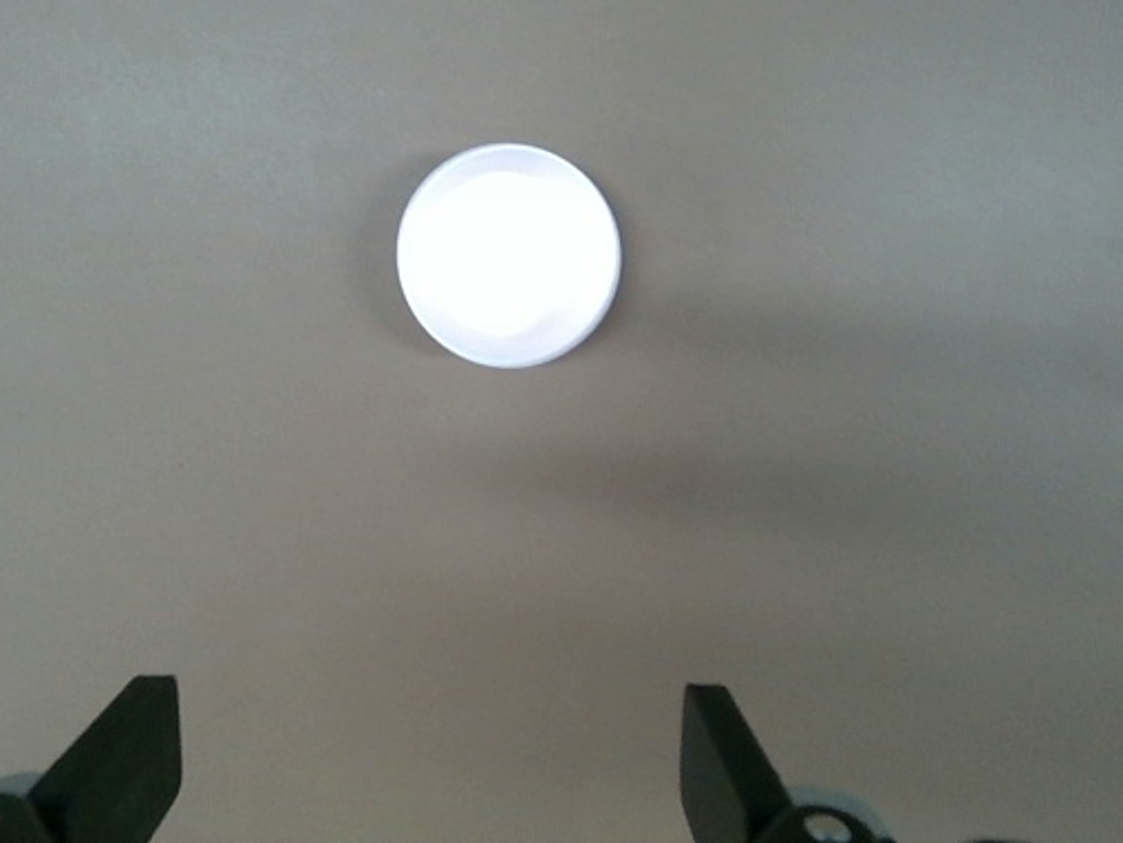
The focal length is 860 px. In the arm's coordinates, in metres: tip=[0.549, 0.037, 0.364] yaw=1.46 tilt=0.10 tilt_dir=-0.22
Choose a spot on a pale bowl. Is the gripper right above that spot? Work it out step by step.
Pale bowl: pixel (508, 252)
Where the gripper would land: (475, 397)
Offset right in the image ≈ 0.021 m
Offset up in the image ≈ 0.088 m
Image right, in the arm's axes = (cos(yaw), sin(yaw)) = (cos(1.46), sin(1.46)) = (0.111, 0.994)
Image up, in the arm's axes = (-sin(yaw), cos(yaw)) = (-0.994, 0.111)
Move = offset right × image right + offset up × image up = 0.021 × (0.111, 0.994) + 0.088 × (-0.994, 0.111) = (-0.085, 0.031) m
New position = tip + move = (0.549, 0.037) + (-0.085, 0.031) = (0.464, 0.068) m
Length of the move = √((-0.085)² + 0.031²) = 0.090 m
Lined up (within 0.02 m)? 0.090 ≥ 0.02, so no
